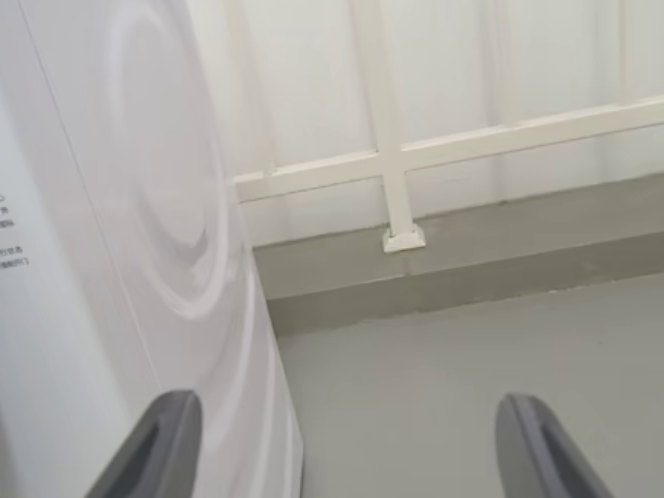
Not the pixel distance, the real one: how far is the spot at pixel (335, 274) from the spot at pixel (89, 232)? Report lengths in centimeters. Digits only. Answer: 89.2
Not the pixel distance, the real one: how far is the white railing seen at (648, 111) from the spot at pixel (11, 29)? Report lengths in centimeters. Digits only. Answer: 116.7
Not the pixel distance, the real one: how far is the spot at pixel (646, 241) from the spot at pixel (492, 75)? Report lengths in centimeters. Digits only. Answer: 39.6
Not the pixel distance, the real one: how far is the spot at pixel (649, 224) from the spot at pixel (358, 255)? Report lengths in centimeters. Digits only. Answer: 48.1
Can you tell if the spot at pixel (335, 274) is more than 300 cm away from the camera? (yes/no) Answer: no
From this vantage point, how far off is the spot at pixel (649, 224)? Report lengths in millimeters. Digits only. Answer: 1220
